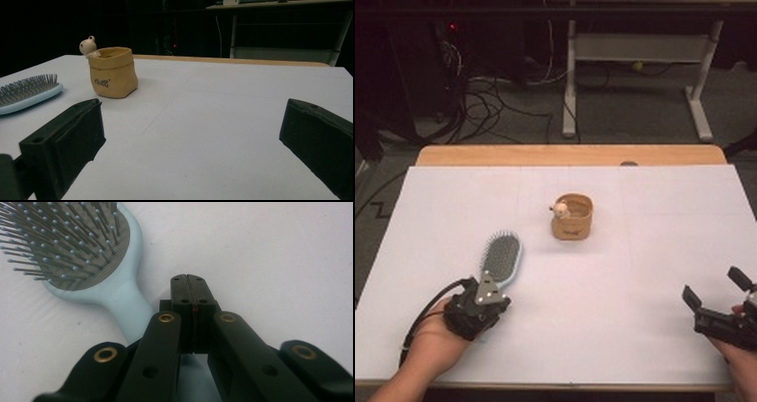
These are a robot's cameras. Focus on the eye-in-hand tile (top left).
From the image, the width of the small tan pouch-shaped pot near x=112, y=72 is estimated at 8cm.
